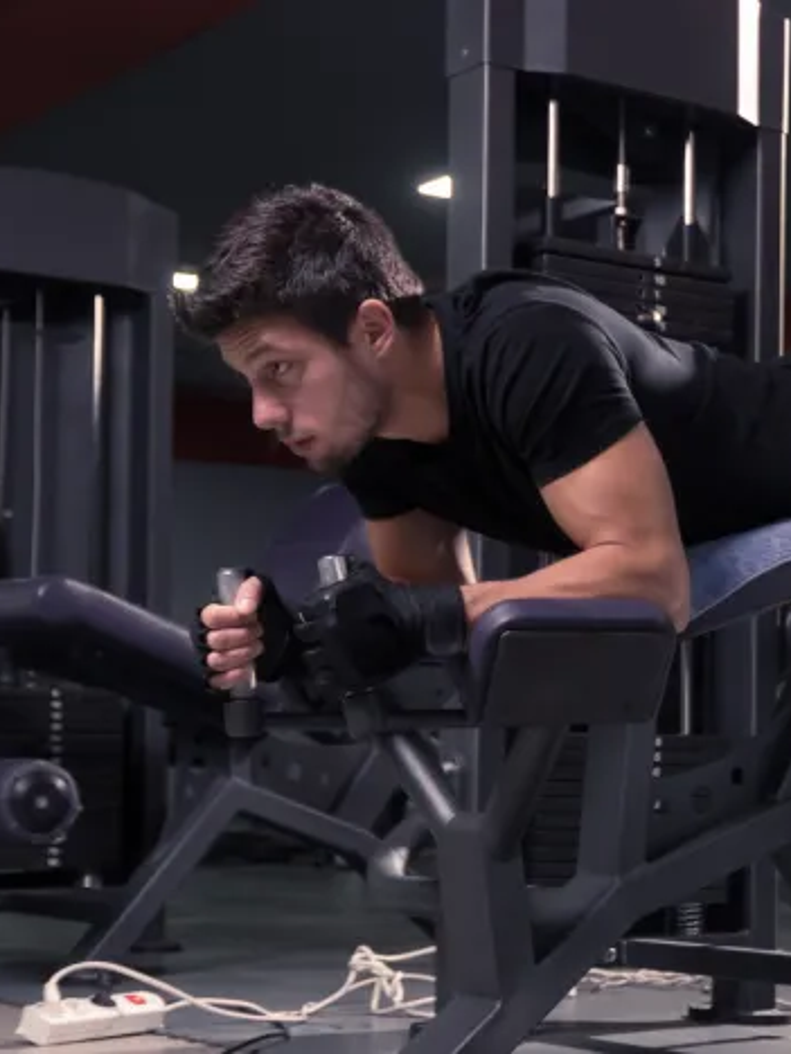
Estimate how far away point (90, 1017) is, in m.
2.38
